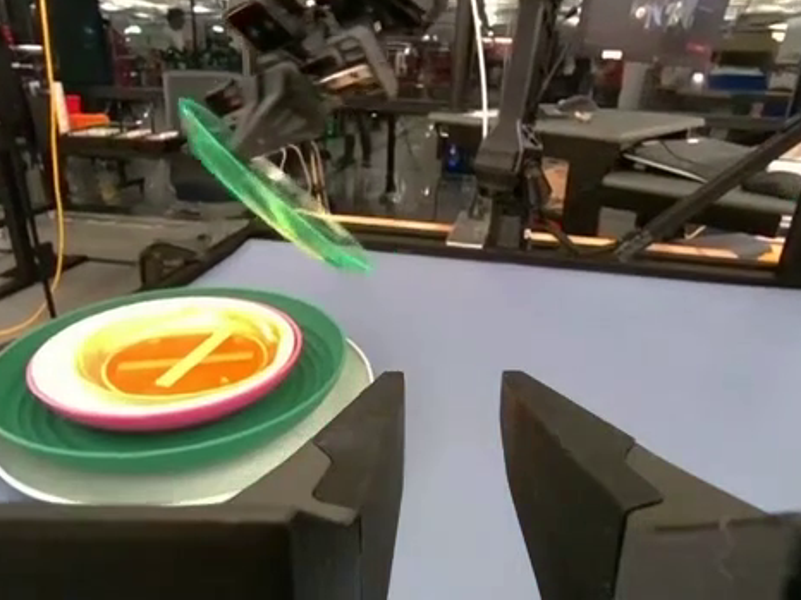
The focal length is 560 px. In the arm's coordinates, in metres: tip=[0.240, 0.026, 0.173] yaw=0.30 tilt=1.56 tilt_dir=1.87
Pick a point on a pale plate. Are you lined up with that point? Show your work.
Pale plate: at (52, 480)
Where the gripper would land if it went straight down: below the picture
Gap right in the picture ≈ -0.200 m
Gap up in the picture ≈ 0.161 m
Picture right, in the arm's axes = (cos(yaw), sin(yaw)) = (cos(0.30), sin(0.30)) = (0.955, 0.296)
Picture up, in the arm's axes = (-sin(yaw), cos(yaw)) = (-0.296, 0.955)
Move = gap right * picture right + gap up * picture up = -0.200 * (0.955, 0.296) + 0.161 * (-0.296, 0.955) = (-0.239, 0.095) m
Goal = tip + move = (0.240, 0.026) + (-0.239, 0.095) = (0.001, 0.121) m
Distance to move = sqrt((-0.239)^2 + 0.095^2) = 0.257 m
Lined up (within 0.02 m)? 0.257 >= 0.02, so no
